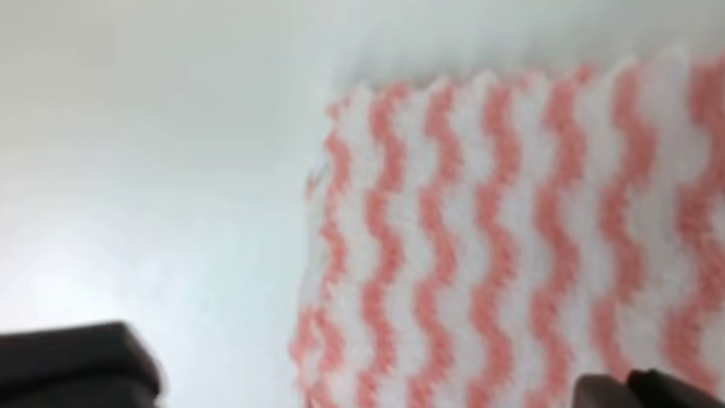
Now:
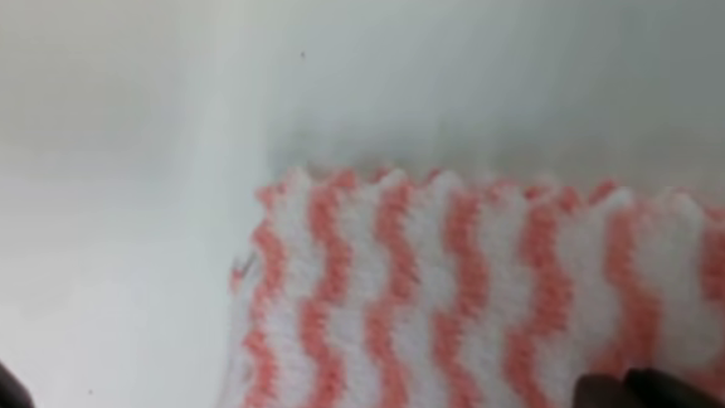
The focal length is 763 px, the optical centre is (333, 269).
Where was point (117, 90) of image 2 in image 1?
[220, 17]
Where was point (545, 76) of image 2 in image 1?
[594, 6]
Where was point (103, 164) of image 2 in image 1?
[204, 83]
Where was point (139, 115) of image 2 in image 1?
[237, 40]
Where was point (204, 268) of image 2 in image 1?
[287, 174]
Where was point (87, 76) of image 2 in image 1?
[194, 5]
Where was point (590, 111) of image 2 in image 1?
[631, 37]
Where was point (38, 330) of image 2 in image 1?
[140, 228]
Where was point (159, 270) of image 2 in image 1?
[248, 175]
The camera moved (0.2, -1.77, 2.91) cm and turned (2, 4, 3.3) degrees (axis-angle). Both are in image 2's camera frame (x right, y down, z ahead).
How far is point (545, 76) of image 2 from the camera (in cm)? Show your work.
Match in image 1: (594, 6)
Lens distortion: small
Corrected for the turn = (594, 6) rotated by (-2, -4, -3.3) degrees = (519, 28)
Shift in y = 28 - 76 = -48 px
Pixels from centre = 28 - 269 = -241 px
Depth = (focal length × move down - pixels from centre × move ahead) / shift = (763 × (-1.77) - (-241) × 2.91) / (-48) = (-1350.51 - (-701.31)) / (-48) = -649.2 / (-48) = 13.5 cm
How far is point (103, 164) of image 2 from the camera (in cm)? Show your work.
Match in image 1: (204, 83)
Lens distortion: small
Corrected for the turn = (204, 83) rotated by (-2, -4, -3.3) degrees = (140, 118)
Shift in y = 118 - 164 = -46 px
Pixels from centre = 118 - 269 = -151 px
Depth = (focal length × move down - pixels from centre × move ahead) / shift = (763 × (-1.77) - (-151) × 2.91) / (-46) = (-1350.51 - (-439.41)) / (-46) = -911.1 / (-46) = 19.8 cm
